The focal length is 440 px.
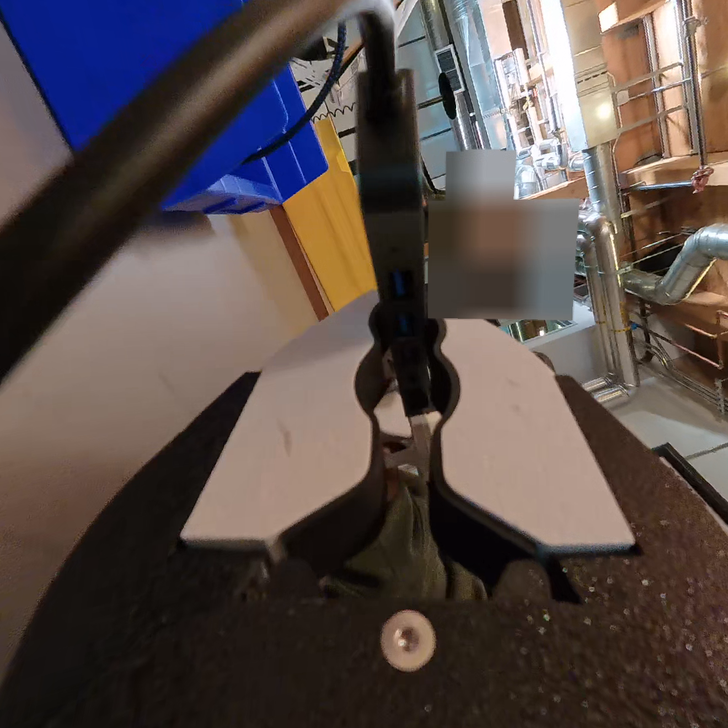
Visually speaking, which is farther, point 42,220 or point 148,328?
point 148,328

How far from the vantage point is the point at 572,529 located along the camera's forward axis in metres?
0.063

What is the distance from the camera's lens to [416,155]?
0.072 m

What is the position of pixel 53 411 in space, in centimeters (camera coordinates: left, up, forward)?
(10.3, -1.5, 16.3)

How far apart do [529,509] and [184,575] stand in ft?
0.161

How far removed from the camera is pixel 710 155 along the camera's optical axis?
304.0cm

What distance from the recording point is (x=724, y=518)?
65.7cm

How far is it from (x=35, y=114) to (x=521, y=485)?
254 mm

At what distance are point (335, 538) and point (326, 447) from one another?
0.015 meters

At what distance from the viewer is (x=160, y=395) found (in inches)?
8.82

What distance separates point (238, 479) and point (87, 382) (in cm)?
13.7

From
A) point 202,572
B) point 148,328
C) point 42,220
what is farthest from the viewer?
point 148,328

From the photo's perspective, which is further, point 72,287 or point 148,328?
point 148,328

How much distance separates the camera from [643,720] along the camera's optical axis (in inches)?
1.69

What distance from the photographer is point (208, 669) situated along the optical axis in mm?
51

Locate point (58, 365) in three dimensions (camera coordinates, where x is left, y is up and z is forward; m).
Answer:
(0.108, 0.000, 0.172)

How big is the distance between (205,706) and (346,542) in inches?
1.12

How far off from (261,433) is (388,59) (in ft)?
0.216

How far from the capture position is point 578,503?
0.218 feet

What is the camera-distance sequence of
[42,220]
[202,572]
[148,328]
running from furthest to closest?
[148,328] > [202,572] > [42,220]

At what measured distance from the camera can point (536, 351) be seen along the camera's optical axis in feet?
14.029

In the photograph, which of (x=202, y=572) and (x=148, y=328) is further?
(x=148, y=328)

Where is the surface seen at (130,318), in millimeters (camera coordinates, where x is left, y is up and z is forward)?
(108, 23, 222)
